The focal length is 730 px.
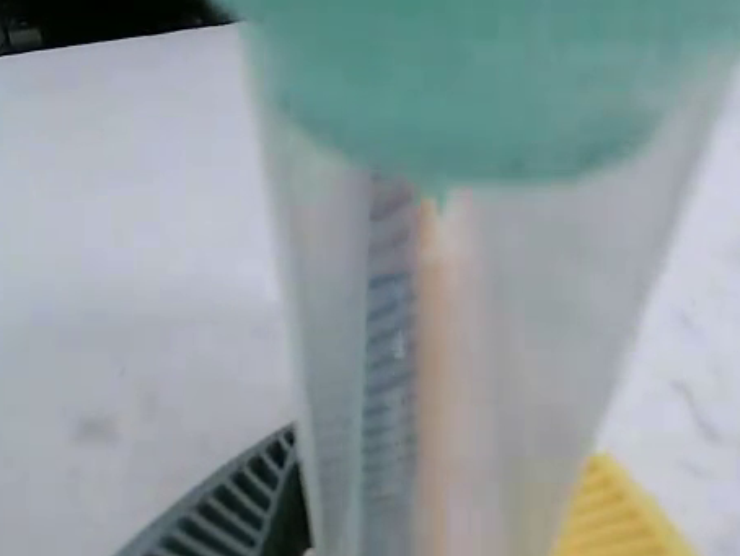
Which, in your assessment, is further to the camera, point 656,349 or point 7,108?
point 7,108

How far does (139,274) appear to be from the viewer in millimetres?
309

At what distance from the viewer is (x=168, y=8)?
65.3 centimetres

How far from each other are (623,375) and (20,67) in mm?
366

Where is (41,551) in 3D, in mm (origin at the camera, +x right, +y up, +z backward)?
(-102, -85, -227)

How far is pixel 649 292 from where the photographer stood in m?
0.28

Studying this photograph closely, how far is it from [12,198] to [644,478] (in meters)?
0.30

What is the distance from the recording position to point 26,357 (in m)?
0.28

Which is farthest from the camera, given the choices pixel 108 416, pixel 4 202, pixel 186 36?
pixel 186 36

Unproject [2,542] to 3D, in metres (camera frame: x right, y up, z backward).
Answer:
(-0.116, -0.083, -0.230)

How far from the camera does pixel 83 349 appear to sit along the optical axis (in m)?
0.28

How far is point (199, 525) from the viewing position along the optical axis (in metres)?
0.10

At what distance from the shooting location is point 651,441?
0.24 metres

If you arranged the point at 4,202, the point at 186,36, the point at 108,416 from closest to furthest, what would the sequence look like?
the point at 108,416 < the point at 4,202 < the point at 186,36

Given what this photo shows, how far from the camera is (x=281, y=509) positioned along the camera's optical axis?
108 mm

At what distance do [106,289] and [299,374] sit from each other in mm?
95

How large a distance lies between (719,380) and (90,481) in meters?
0.22

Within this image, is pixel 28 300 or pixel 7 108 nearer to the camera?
pixel 28 300

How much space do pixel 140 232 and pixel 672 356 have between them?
224mm

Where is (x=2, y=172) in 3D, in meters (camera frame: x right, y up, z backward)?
(-0.178, 0.051, -0.360)

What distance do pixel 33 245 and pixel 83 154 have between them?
64mm

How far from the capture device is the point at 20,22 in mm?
721
